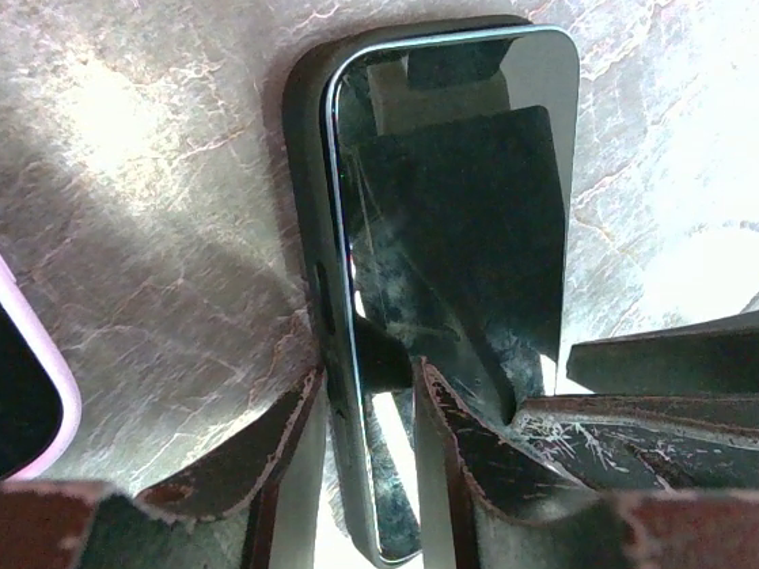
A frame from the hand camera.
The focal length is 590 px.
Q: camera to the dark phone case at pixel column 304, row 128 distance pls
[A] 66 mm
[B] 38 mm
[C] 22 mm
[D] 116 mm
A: D
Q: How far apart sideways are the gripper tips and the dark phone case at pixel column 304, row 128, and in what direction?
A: left by 12 mm
